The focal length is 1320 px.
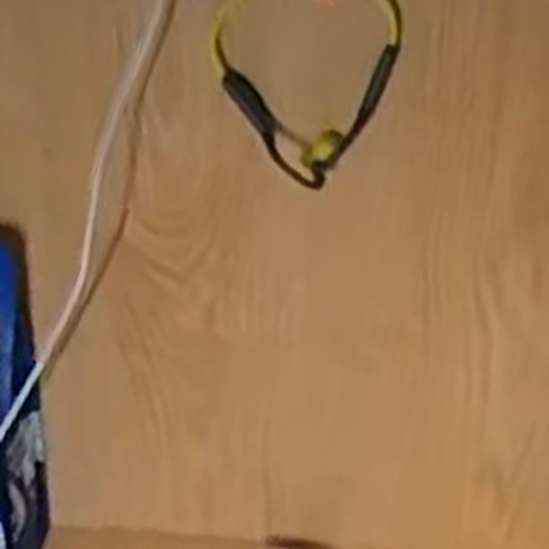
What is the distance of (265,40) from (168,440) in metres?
0.300

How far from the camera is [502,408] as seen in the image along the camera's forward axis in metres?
0.870

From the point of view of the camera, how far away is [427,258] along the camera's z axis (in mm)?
811

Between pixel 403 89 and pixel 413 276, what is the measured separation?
0.400ft

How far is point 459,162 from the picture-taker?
0.785 m

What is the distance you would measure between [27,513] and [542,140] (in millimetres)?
415

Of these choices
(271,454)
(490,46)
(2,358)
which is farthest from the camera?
(271,454)

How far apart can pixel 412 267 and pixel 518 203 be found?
0.251 ft

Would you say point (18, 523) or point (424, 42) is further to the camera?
point (18, 523)

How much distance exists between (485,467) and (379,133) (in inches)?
10.16

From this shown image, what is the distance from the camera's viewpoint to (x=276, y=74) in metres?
0.760

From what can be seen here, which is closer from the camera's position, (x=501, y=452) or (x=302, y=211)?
(x=302, y=211)

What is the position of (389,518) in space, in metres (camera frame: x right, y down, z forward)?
(0.080, 0.167, 0.931)

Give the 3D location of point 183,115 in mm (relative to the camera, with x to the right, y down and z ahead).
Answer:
(-53, -93, 774)

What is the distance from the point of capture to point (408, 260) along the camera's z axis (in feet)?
2.663

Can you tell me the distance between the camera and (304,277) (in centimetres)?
82.5

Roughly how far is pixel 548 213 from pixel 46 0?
0.322 m

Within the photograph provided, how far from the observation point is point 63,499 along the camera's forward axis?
0.929m

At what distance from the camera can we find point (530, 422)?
34.45 inches

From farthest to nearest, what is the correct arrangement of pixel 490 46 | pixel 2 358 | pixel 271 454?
pixel 271 454 → pixel 2 358 → pixel 490 46

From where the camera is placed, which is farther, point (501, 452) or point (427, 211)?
point (501, 452)

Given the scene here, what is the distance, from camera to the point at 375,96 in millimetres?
721

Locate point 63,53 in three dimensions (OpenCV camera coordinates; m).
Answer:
(-0.122, -0.128, 0.765)
